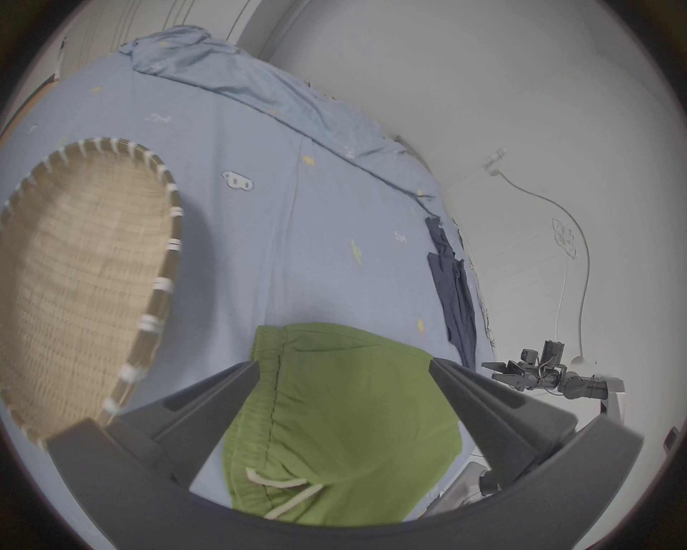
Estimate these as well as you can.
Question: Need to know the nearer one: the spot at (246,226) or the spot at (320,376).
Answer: The spot at (320,376)

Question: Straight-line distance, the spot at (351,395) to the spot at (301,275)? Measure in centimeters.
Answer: 16.9 centimeters

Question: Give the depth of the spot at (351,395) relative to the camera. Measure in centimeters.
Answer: 19.7 centimeters

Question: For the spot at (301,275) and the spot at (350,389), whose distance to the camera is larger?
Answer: The spot at (301,275)

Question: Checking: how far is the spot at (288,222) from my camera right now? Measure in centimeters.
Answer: 27.5 centimeters

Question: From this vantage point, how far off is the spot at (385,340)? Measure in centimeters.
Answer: 28.0 centimeters

